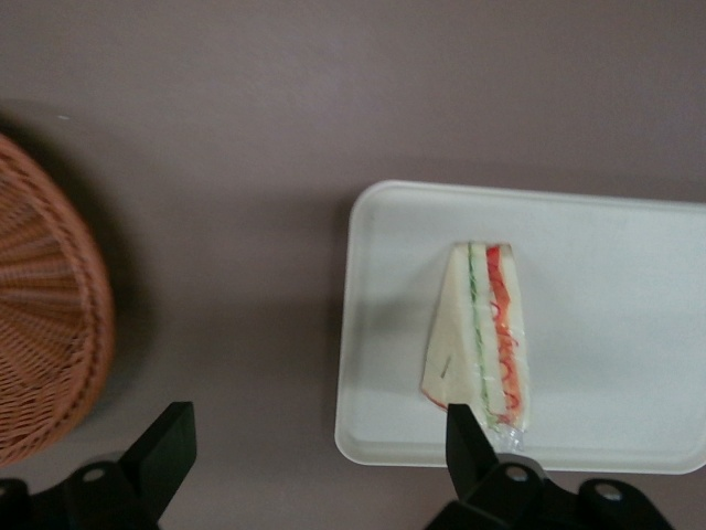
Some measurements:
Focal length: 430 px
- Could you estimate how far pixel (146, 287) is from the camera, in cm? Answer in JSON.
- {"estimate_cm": 35.6}
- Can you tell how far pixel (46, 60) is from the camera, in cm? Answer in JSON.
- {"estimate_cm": 30.6}
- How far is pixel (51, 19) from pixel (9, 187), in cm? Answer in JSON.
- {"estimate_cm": 12.3}
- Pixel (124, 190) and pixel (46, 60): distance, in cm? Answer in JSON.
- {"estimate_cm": 10.1}
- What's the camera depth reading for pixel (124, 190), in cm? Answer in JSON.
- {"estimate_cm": 33.3}
